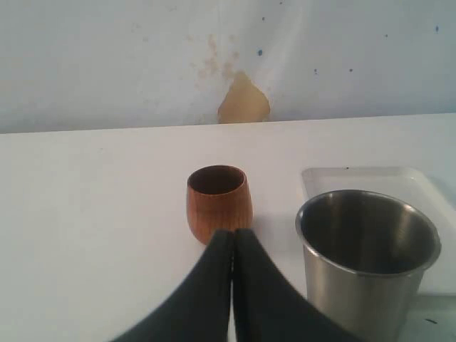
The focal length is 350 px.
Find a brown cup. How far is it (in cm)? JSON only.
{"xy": [219, 203], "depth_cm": 35.3}
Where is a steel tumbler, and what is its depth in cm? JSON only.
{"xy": [367, 263], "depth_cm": 32.6}
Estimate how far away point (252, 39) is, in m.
0.64
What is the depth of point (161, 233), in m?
0.43
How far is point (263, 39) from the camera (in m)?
0.64
